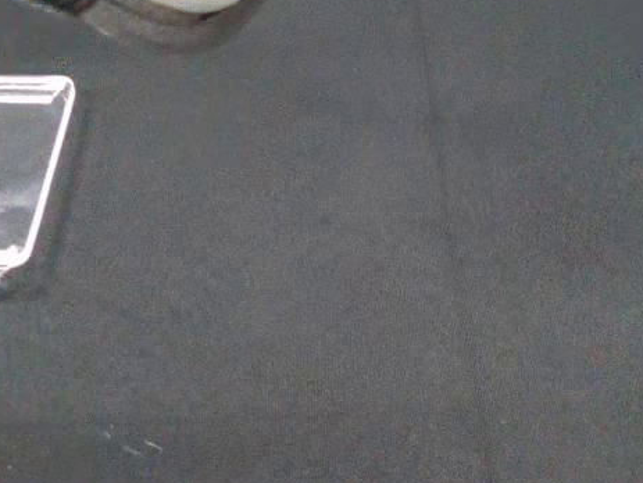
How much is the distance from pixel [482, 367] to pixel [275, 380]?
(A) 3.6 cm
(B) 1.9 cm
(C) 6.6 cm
(C)
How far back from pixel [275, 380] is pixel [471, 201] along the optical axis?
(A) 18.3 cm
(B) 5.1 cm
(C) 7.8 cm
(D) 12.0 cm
(B)
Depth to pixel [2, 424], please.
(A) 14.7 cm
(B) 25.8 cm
(B)
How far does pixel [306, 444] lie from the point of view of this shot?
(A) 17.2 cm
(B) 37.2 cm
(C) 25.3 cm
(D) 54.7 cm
(C)
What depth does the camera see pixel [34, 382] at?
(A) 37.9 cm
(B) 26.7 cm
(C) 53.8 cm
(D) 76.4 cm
(B)
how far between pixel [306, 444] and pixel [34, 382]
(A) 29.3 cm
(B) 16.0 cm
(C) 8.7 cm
(C)
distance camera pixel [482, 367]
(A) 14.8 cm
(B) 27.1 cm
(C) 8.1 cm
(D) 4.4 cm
(B)
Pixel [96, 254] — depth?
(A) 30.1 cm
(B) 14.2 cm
(A)
